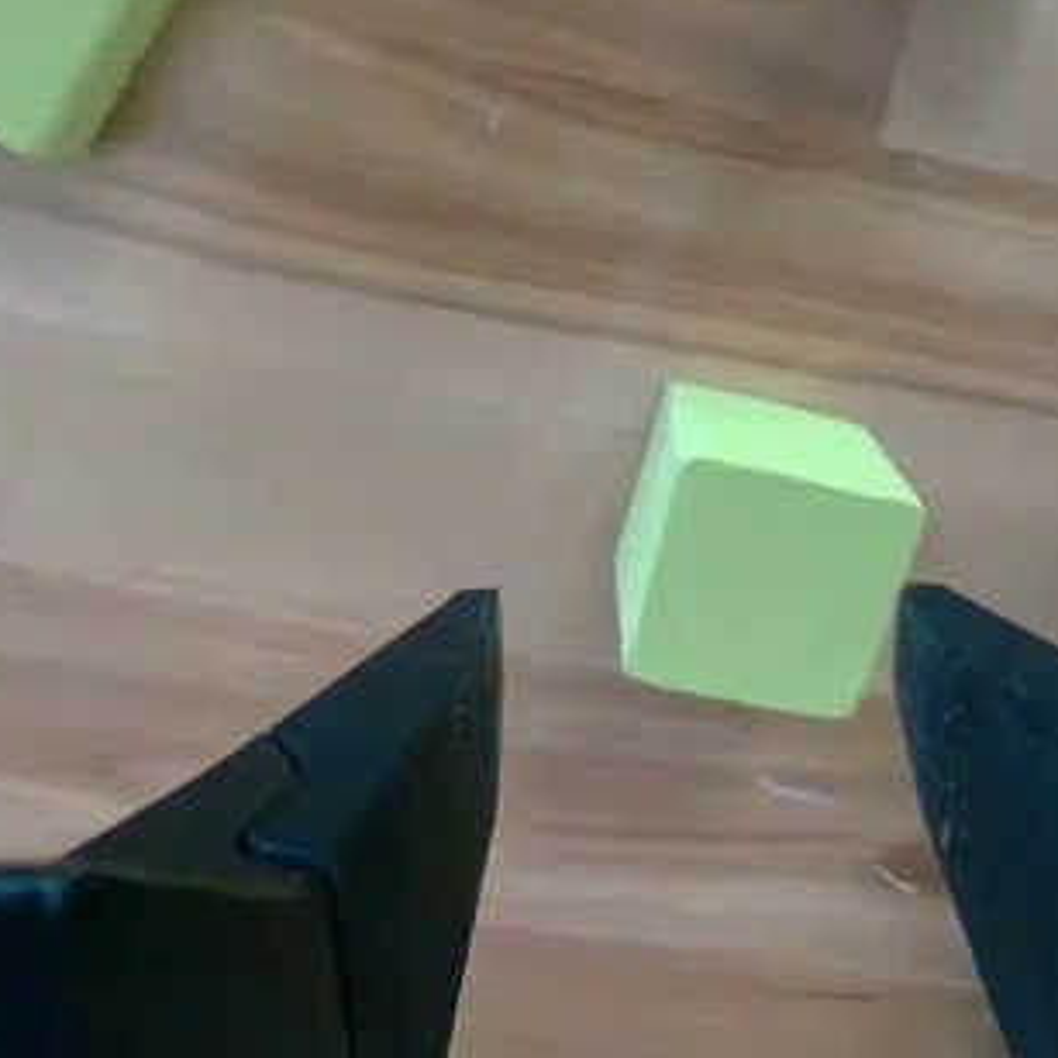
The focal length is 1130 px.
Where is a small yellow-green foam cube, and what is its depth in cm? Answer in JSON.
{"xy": [763, 549], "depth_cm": 13.2}
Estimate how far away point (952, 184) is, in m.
0.15
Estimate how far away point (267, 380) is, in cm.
15.7
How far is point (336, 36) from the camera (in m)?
0.14
